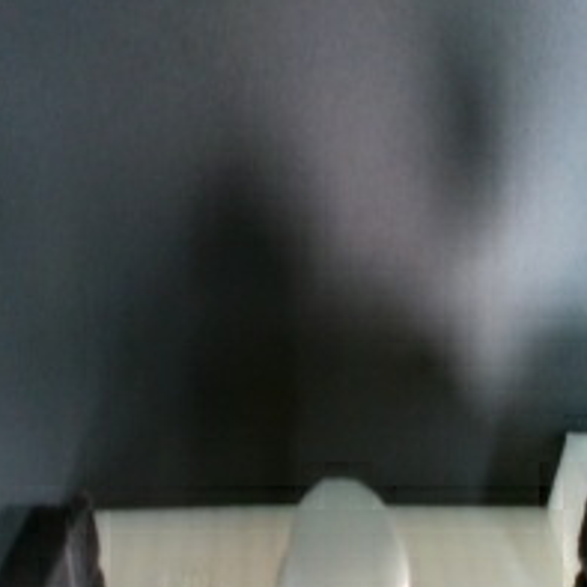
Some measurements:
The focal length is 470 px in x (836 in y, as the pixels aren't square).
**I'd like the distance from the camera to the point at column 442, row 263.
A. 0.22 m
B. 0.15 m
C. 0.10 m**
C. 0.10 m

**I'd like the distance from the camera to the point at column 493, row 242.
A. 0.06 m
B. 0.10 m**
B. 0.10 m

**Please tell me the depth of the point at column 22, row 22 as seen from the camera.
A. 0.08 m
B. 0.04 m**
A. 0.08 m

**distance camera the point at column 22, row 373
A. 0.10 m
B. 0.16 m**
A. 0.10 m

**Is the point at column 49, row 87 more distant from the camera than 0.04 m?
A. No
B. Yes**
B. Yes

